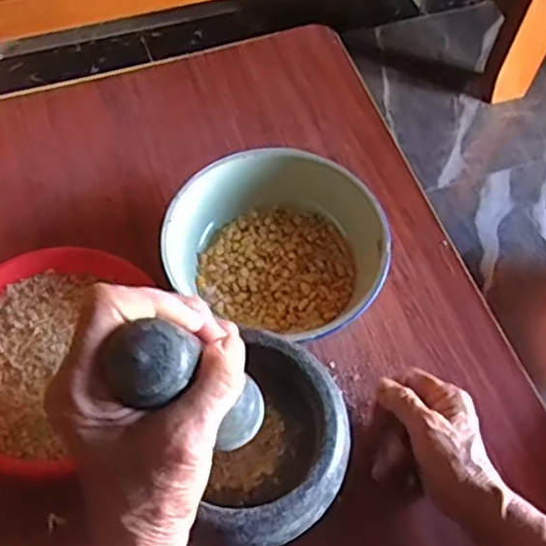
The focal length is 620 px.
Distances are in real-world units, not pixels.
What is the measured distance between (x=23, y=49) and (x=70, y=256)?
1103 mm

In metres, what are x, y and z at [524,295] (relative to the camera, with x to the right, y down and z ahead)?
(0.511, 0.046, 1.280)

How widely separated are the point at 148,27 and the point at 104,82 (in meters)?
0.950

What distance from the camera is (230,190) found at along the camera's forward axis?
60.1 centimetres

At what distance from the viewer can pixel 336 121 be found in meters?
0.717

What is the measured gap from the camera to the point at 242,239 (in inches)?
23.97

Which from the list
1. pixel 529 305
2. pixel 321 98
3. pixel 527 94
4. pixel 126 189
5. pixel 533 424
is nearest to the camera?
pixel 533 424

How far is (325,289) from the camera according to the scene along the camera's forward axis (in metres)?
0.574

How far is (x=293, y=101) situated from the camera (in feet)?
2.357

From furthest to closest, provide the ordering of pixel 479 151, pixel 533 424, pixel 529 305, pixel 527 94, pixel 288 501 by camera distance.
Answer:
pixel 527 94, pixel 479 151, pixel 529 305, pixel 533 424, pixel 288 501

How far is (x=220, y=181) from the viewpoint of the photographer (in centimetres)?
59.0

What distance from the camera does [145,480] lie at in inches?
9.38

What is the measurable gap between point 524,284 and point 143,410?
1.183 m

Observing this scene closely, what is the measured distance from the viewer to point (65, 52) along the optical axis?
4.898 feet

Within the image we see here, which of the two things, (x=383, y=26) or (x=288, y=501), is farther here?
(x=383, y=26)

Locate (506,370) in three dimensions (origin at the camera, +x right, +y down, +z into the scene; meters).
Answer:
(0.211, 0.088, 0.565)

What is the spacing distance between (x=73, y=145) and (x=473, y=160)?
3.597ft

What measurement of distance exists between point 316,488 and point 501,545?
14.6 centimetres

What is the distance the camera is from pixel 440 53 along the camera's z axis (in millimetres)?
1752

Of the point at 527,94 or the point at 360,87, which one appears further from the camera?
the point at 527,94

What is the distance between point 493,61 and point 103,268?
1.244 metres

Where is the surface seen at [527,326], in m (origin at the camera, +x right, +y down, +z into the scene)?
(0.517, 0.110, 1.279)

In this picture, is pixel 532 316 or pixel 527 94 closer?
pixel 532 316
